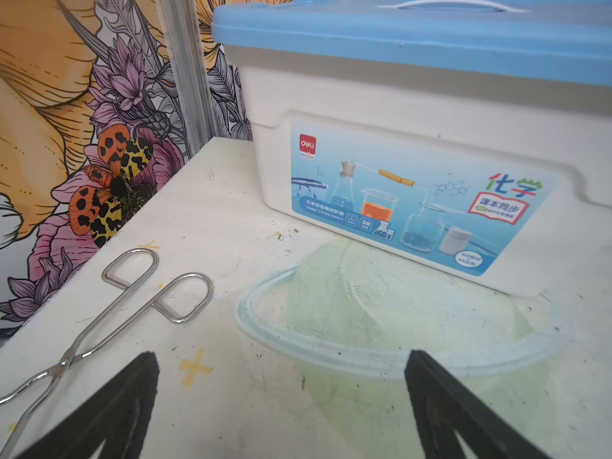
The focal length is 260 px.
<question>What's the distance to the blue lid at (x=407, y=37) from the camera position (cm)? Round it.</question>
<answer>13 cm</answer>
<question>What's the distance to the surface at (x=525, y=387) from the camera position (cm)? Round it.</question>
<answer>19 cm</answer>
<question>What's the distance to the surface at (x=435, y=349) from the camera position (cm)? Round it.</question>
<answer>20 cm</answer>
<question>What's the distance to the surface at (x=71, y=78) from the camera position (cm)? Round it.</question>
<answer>24 cm</answer>
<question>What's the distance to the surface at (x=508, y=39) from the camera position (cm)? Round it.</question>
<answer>12 cm</answer>
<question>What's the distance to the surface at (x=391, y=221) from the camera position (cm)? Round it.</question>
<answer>23 cm</answer>
